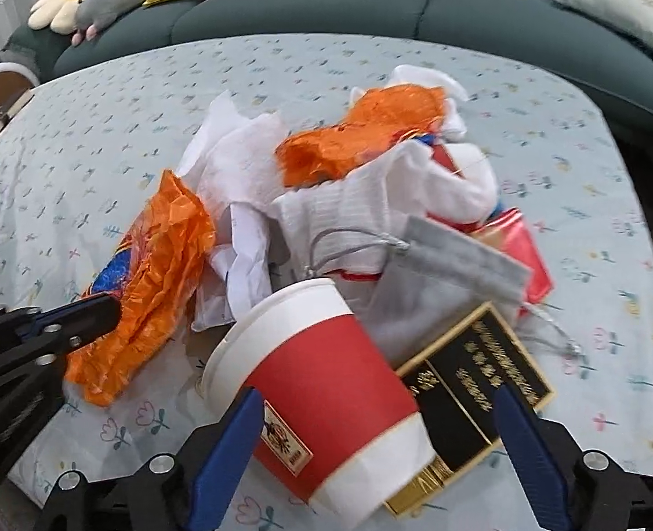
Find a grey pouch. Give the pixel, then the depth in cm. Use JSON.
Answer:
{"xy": [438, 279], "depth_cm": 15.3}

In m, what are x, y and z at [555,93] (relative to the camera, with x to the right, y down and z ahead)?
(0.254, -0.210, 0.323)

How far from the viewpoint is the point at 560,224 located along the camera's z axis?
0.706 feet

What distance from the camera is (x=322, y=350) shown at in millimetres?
130

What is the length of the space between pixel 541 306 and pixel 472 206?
79 mm

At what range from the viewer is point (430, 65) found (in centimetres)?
35.5

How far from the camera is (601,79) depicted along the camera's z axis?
0.58 meters

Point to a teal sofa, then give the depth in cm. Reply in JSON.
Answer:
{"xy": [322, 12], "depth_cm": 72.0}

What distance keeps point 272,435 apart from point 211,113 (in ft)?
0.84

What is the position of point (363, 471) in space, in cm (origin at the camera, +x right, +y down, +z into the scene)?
(1.0, 6.6, 10.3)

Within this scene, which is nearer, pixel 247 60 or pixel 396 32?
pixel 247 60

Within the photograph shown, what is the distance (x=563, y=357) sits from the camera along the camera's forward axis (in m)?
0.17

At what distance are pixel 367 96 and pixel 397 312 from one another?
0.18 metres

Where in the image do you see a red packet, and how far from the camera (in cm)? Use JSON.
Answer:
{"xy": [525, 250], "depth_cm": 17.2}

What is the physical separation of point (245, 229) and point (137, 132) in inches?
10.06

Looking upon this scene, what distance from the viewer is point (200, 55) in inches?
17.28

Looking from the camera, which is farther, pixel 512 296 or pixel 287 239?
pixel 287 239

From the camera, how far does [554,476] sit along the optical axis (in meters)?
0.06

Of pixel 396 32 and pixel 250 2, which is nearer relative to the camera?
pixel 396 32

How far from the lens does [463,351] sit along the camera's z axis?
14.5 cm
